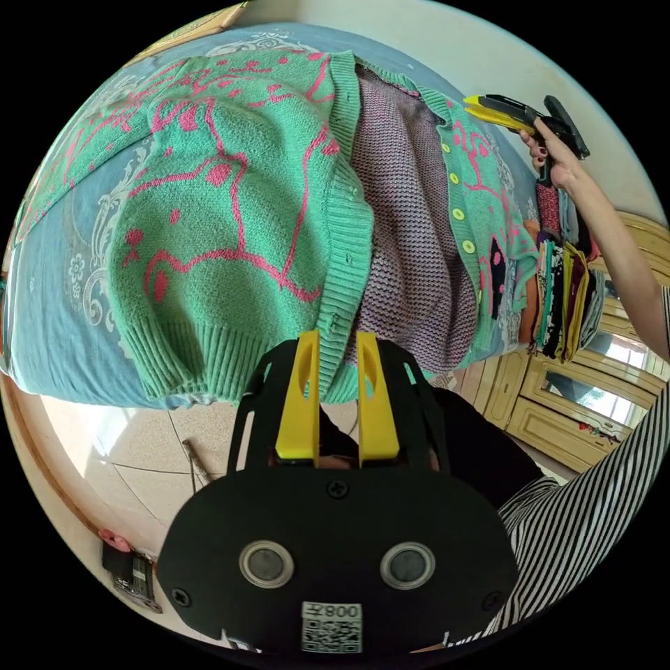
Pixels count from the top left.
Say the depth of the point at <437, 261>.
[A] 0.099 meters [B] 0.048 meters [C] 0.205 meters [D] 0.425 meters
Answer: C
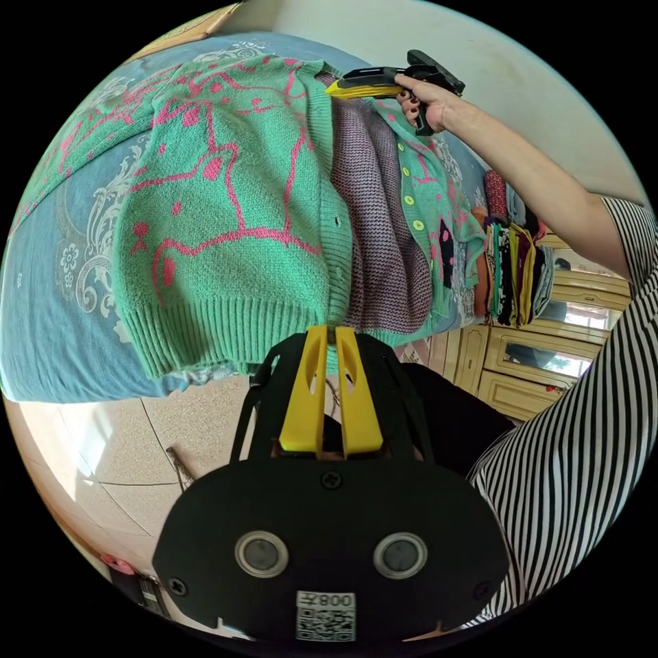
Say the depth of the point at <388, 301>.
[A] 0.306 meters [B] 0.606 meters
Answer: A
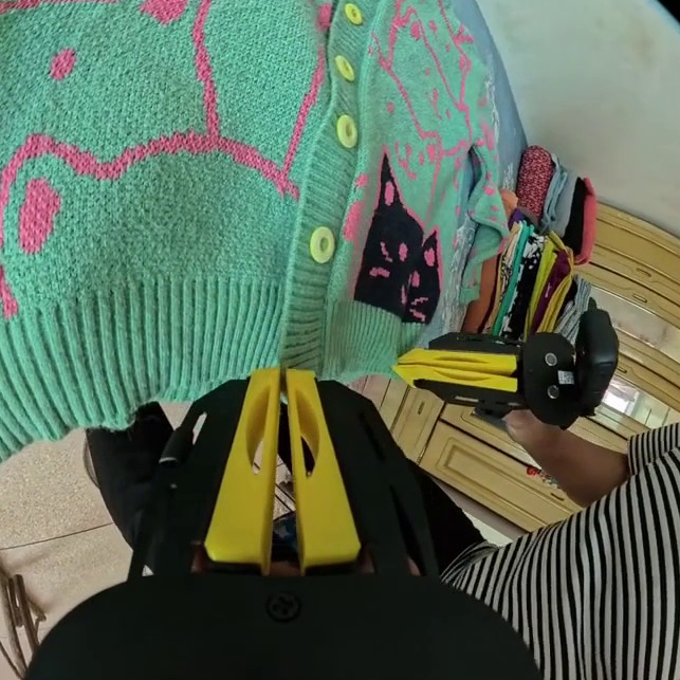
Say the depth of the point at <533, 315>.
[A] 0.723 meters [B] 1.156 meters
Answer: A
